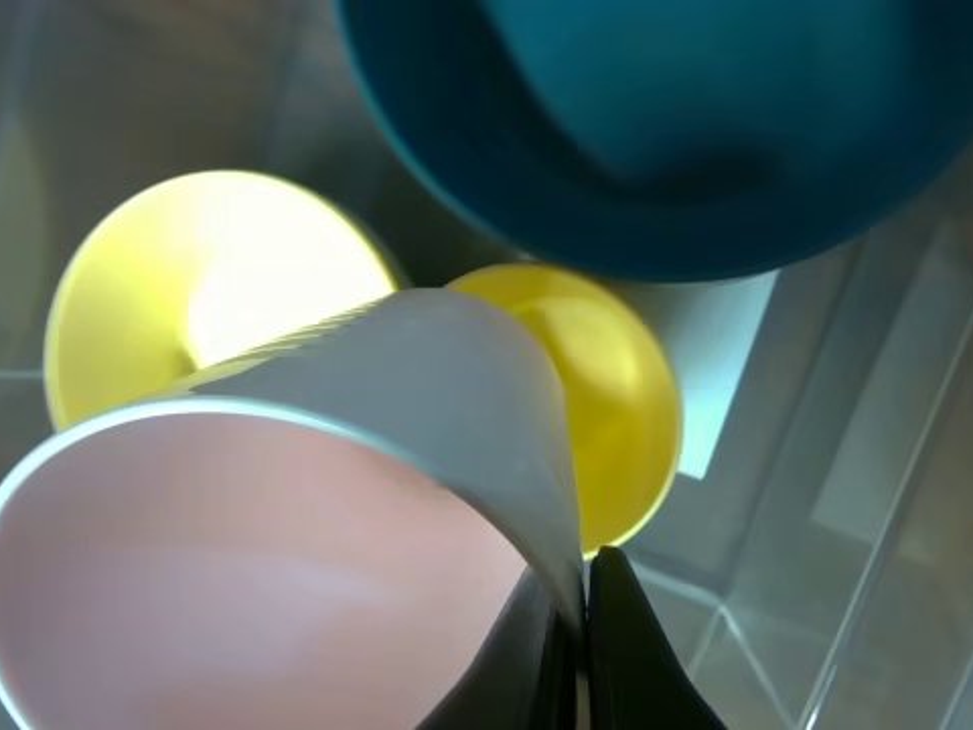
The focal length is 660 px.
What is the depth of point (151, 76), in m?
0.270
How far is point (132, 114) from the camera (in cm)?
27.2
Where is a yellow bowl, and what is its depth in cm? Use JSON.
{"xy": [223, 260], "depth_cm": 22.8}
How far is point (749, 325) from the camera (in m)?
0.248
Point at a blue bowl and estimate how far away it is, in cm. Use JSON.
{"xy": [674, 140], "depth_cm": 22.4}
